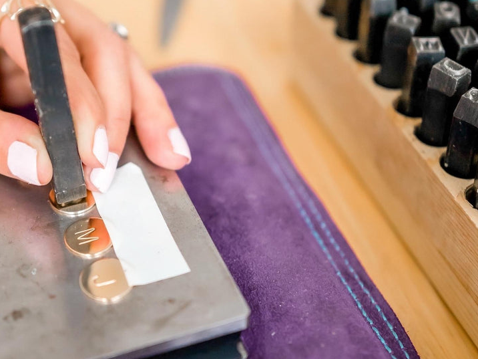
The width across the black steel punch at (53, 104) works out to 9 mm.
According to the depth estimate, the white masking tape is 308 mm from the camera.
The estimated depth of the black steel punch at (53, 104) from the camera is 295 mm.
